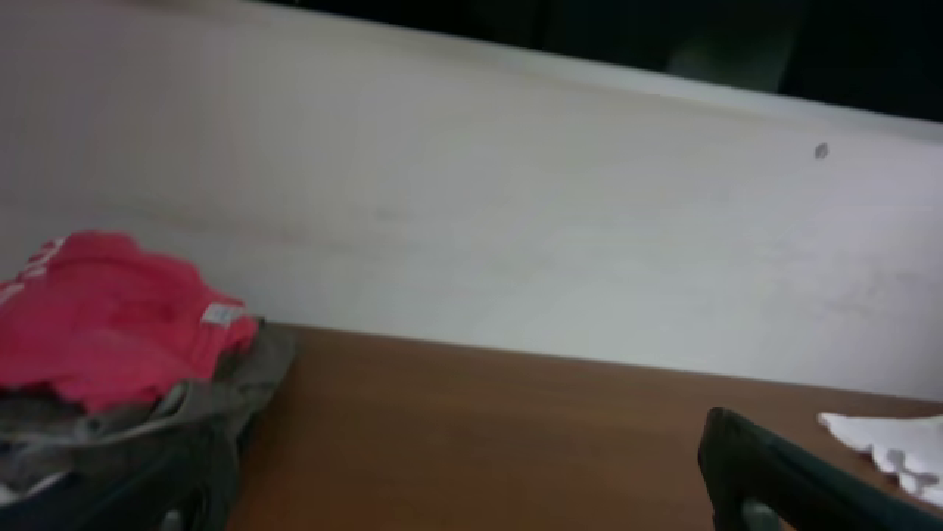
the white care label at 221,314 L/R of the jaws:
left
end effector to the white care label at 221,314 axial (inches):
12
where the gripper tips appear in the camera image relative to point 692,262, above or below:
below
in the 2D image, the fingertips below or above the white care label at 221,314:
below
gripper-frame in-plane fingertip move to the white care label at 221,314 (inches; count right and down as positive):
-9, 6
